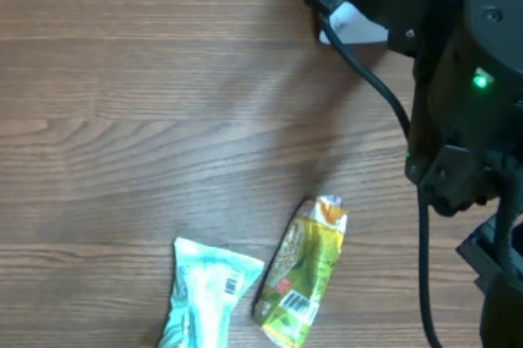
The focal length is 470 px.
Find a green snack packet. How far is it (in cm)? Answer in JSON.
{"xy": [288, 303], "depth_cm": 40.6}
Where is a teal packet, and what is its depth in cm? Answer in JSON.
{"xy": [217, 273], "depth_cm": 43.2}
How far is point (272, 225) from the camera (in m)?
0.47
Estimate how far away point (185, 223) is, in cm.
46.8
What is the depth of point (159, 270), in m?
0.46
